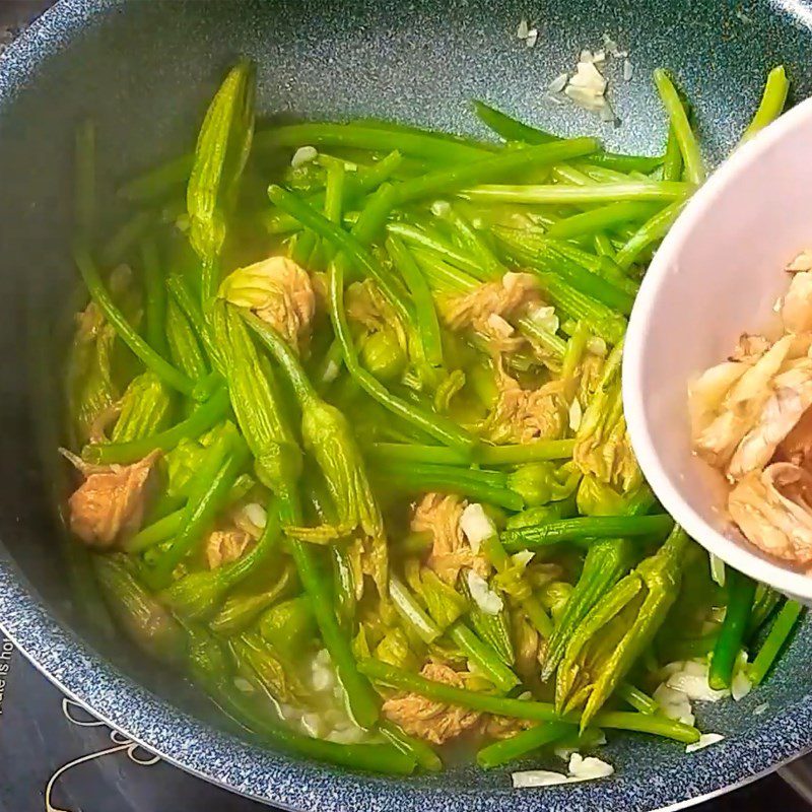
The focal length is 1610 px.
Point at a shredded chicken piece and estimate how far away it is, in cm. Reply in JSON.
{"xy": [732, 402], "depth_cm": 40.6}
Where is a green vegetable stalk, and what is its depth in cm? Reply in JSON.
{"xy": [520, 706], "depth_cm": 41.8}
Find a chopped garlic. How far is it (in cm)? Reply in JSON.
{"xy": [573, 776], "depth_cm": 40.3}
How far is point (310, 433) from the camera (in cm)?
44.5
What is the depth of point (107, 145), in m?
0.497
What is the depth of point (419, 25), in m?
0.527
